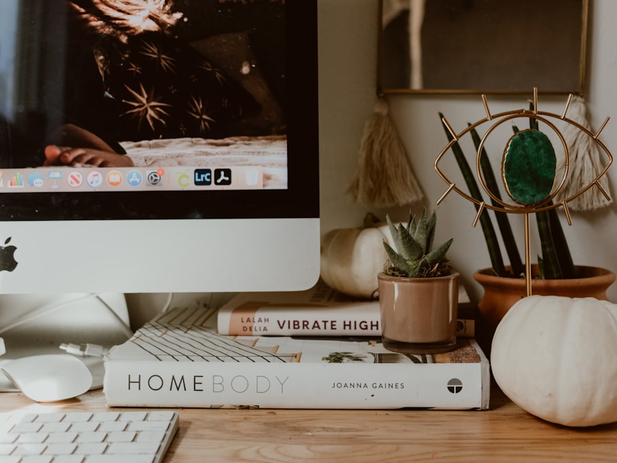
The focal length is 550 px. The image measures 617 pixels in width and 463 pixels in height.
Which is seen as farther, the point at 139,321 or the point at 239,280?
the point at 139,321

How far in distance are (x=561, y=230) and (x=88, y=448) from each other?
23.5 inches

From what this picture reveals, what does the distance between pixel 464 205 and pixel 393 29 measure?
0.95 ft

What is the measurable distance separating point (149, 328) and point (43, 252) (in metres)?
0.16

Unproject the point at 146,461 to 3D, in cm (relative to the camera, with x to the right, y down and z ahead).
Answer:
(-13, 19, 44)

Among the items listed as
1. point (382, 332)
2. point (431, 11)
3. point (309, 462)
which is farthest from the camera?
point (431, 11)

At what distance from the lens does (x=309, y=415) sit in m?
0.56

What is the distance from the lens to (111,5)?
24.9 inches

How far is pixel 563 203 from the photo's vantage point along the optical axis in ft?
2.04

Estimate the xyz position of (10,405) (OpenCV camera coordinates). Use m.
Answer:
(-0.33, 0.19, 0.61)

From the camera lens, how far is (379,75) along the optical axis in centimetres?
83

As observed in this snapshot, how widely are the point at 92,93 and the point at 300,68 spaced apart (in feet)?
0.79

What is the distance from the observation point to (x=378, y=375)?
1.85ft

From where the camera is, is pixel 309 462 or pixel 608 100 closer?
pixel 309 462

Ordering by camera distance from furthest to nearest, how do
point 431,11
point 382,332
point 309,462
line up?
point 431,11 → point 382,332 → point 309,462

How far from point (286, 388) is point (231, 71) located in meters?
0.36

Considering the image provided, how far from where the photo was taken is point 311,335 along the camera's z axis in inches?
26.3

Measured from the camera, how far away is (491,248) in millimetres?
713

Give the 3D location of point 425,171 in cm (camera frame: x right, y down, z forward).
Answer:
(18, -9, 85)

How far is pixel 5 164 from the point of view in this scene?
633 mm

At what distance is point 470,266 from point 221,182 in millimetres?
444

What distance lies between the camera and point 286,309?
0.67m

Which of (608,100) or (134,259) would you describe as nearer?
(134,259)
